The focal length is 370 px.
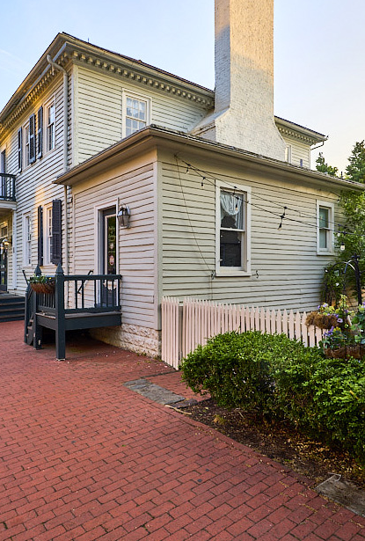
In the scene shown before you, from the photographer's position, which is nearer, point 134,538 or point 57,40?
point 134,538

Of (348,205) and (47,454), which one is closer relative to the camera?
(47,454)

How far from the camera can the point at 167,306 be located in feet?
21.9

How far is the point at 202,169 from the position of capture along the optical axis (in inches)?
296

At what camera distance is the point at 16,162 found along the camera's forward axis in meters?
14.0

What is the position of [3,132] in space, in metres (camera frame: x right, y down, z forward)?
(-7.42, -5.76, 14.91)

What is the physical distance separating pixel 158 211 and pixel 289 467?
4766 millimetres

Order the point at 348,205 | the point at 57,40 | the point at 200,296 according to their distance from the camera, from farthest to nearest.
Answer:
1. the point at 348,205
2. the point at 57,40
3. the point at 200,296

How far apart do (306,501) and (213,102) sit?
12269 millimetres

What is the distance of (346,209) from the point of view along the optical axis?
11.3m

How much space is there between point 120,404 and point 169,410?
0.64 metres

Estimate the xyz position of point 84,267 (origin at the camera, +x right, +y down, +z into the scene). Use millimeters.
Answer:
(-2527, -90, 9438)

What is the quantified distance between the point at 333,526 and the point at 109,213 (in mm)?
7402

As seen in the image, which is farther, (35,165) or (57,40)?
(35,165)

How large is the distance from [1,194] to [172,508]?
48.3 ft

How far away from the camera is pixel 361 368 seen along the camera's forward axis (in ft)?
10.4

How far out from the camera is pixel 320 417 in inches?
115

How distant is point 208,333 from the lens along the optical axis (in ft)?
19.2

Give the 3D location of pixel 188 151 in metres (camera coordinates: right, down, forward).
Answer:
(0.11, -2.32, 7.12)

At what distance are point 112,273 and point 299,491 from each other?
648 centimetres

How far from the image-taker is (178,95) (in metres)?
11.6

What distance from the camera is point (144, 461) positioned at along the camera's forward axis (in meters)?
3.24

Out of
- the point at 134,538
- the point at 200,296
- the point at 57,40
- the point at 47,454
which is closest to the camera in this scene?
the point at 134,538
